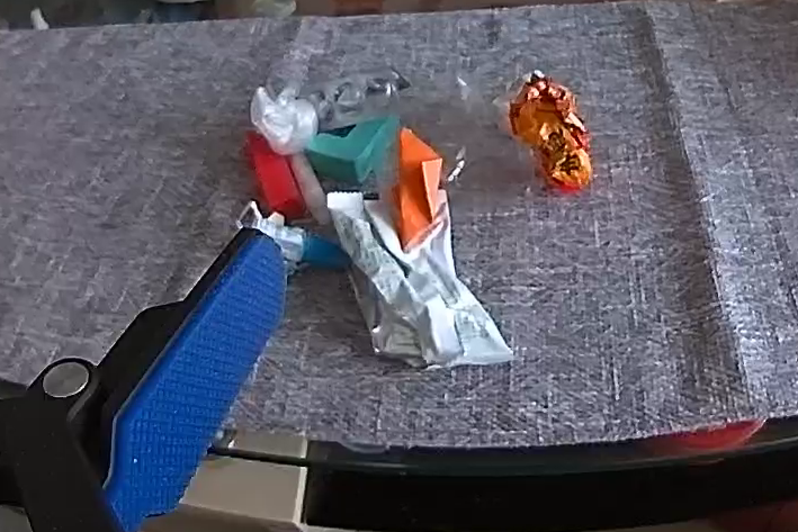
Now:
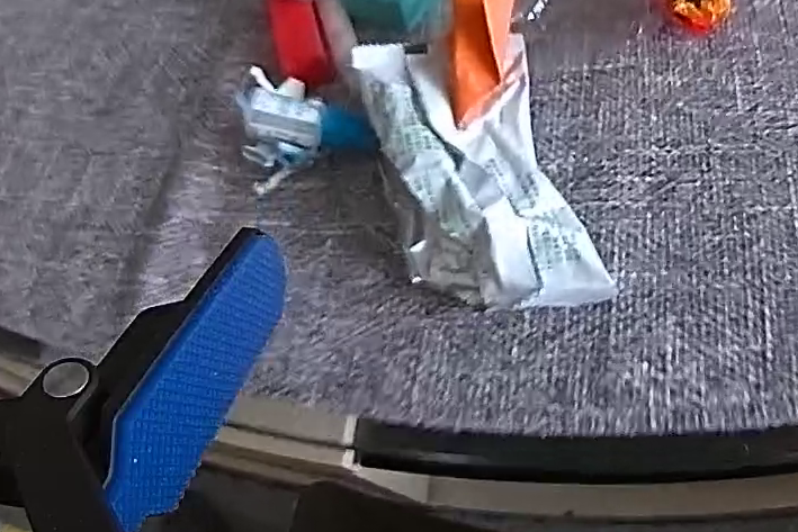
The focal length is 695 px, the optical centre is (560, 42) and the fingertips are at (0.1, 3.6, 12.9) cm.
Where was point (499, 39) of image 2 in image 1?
[431, 193]
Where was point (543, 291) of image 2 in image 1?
[465, 355]
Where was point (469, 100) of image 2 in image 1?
[411, 233]
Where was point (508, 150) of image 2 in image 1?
[437, 267]
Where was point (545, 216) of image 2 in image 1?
[465, 309]
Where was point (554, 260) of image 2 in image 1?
[471, 336]
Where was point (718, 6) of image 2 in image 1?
[583, 174]
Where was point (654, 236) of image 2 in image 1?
[537, 325]
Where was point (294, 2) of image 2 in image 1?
[273, 156]
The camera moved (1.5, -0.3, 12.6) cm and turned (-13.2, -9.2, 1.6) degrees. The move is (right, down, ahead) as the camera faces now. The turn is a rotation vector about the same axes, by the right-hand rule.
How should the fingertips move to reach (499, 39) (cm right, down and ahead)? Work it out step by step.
Same point in image 1: (431, 193)
Lens distortion: too large to triangulate
Depth by eye ≈ 26.6 cm
Right of the camera = (x - centre x) · depth / focal length = (499 - 560) · 26.6 / 695 = -2.3 cm
Down from the camera = (y - centre y) · depth / focal length = (39 - 42) · 26.6 / 695 = -0.1 cm
Offset = (right, down, depth) - fingertips = (-2.3, -0.1, 26.6) - (0.1, 3.6, 12.9) = (-2.4, -3.7, 13.7) cm
Between the fingers? no
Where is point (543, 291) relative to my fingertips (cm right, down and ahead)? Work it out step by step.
Same point in image 1: (465, 355)
Lens distortion: too large to triangulate
Depth by eye ≈ 21.6 cm
Right of the camera ≈ -0.6 cm
Down from the camera ≈ 8.1 cm
Offset = (right, down, depth) - fingertips = (-0.6, 8.1, 21.6) - (0.1, 3.6, 12.9) = (-0.7, 4.5, 8.7) cm
Between the fingers? no
